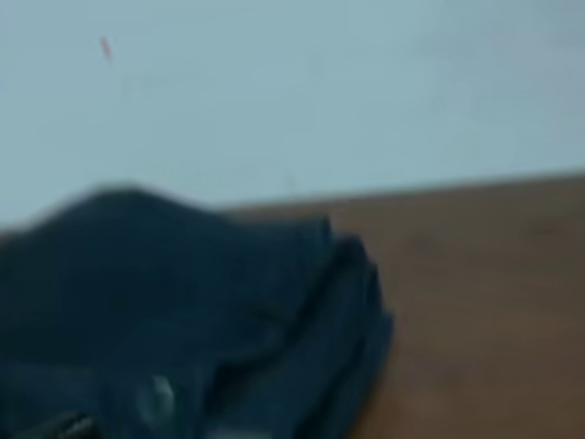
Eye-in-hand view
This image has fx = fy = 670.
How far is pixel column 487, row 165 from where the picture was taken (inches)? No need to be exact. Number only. 25
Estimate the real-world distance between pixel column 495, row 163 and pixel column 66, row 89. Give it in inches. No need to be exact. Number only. 16
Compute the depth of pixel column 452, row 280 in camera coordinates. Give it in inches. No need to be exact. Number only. 21
